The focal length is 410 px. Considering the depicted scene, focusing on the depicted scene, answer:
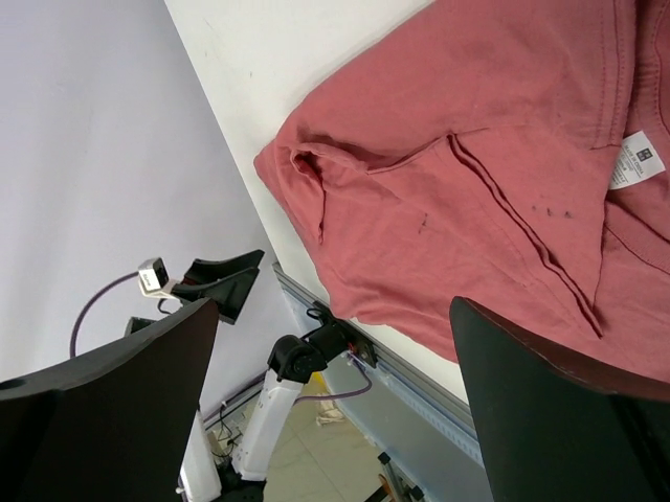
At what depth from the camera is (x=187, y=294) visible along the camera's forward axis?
57.2 centimetres

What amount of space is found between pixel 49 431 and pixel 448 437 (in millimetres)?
670

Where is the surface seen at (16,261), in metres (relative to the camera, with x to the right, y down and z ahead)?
(-0.587, 0.010, 0.743)

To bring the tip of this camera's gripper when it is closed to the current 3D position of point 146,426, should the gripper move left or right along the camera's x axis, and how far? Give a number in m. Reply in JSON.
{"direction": "left", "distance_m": 0.043}

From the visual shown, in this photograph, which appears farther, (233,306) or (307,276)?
(307,276)

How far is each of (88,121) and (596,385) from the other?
881 millimetres

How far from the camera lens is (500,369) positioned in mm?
106

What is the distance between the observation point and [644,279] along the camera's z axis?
0.793 ft

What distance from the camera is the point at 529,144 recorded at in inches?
9.94

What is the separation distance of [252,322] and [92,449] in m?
1.016

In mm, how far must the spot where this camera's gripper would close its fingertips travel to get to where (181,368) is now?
56

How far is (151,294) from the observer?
59.1 centimetres

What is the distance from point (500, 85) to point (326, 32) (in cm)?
19.9

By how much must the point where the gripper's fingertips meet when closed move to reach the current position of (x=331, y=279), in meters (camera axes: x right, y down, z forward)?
(-0.006, 0.022, 0.542)

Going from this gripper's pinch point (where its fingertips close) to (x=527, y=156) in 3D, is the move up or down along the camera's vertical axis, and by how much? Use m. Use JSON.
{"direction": "up", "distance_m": 0.081}

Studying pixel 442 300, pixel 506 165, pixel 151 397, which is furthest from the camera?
pixel 442 300

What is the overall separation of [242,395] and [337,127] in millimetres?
857

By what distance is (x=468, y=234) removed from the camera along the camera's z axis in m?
0.346

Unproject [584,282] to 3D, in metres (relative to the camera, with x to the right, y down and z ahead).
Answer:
(0.172, 0.018, 0.280)

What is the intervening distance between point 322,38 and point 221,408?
0.934 m

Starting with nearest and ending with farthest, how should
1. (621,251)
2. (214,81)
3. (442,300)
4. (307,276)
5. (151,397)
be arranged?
(151,397) → (621,251) → (442,300) → (214,81) → (307,276)

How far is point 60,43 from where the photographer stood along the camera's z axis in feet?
2.267

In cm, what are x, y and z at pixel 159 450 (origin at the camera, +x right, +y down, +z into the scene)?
(-4.5, 4.9, 10.3)

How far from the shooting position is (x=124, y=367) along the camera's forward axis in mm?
86

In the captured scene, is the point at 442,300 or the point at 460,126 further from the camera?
the point at 442,300

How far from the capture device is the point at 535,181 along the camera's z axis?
10.34 inches

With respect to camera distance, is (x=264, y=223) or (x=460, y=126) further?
(x=264, y=223)
